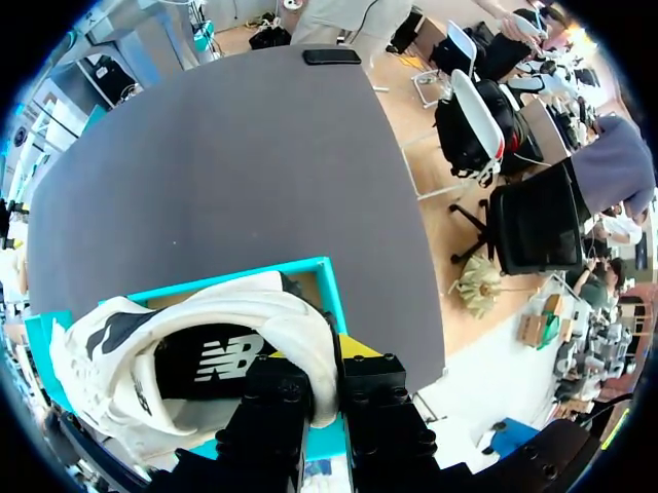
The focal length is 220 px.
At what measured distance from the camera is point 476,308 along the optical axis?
3.583 ft

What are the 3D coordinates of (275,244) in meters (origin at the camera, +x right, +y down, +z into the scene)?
(-0.090, -0.012, 0.373)

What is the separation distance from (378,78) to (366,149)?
158.4 centimetres

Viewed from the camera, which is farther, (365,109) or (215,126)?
(365,109)

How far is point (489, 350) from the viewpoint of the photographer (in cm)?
126.8

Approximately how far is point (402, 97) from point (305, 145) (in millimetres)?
1563

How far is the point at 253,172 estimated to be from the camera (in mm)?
379

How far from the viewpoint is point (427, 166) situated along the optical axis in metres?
1.305

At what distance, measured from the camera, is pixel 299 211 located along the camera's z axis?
384 mm

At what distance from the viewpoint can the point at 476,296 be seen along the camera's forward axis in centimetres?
110.5

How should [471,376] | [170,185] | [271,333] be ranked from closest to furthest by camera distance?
[271,333]
[170,185]
[471,376]

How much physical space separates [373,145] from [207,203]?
1.177ft

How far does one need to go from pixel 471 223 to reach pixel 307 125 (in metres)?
1.388

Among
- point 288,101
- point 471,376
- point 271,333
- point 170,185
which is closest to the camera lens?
point 271,333

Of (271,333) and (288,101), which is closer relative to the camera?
(271,333)

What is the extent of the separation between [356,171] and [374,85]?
1.523m

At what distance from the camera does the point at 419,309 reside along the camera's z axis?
15.78 inches

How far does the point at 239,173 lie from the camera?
14.75 inches

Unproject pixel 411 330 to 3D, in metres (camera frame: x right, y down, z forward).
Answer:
(0.171, 0.158, 0.395)

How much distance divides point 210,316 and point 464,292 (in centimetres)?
142.3

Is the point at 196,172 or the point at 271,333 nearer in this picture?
the point at 271,333

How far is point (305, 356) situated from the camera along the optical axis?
0.266 ft

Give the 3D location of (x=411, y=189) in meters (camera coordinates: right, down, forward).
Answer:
(0.179, -0.131, 0.421)
